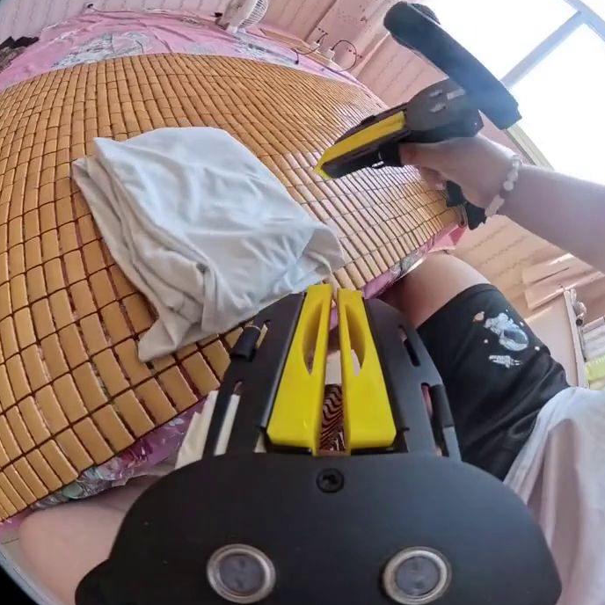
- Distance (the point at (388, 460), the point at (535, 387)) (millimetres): 335
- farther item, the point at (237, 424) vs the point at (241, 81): point at (241, 81)
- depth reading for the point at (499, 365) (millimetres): 262
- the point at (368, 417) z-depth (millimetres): 65
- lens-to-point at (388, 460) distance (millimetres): 50
